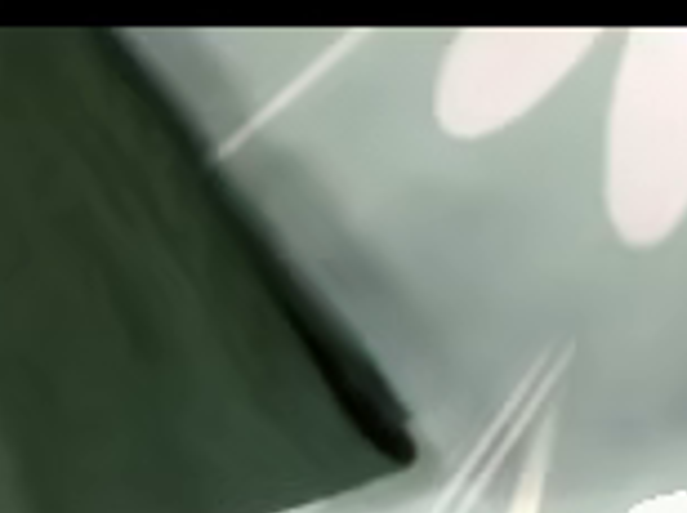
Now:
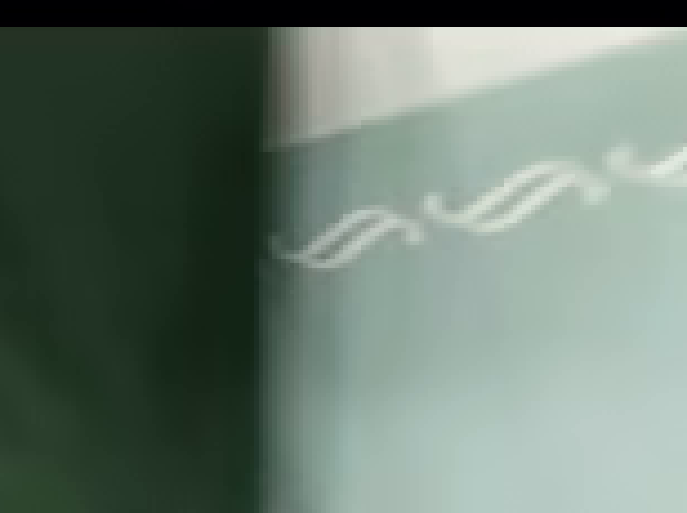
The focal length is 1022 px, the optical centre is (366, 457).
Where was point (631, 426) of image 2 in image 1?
out of view
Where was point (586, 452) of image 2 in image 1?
out of view
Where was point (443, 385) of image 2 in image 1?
out of view
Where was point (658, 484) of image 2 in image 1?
out of view
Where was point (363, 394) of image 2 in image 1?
out of view
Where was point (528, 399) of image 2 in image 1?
out of view
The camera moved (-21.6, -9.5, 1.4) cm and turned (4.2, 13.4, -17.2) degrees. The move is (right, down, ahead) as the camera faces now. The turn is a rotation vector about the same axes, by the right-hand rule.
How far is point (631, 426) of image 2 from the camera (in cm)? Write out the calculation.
Match in image 1: out of view, so can't triangulate
Estimated depth ≈ 19.3 cm
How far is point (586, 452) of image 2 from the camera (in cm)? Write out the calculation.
Match in image 1: out of view, so can't triangulate
Estimated depth ≈ 19.9 cm
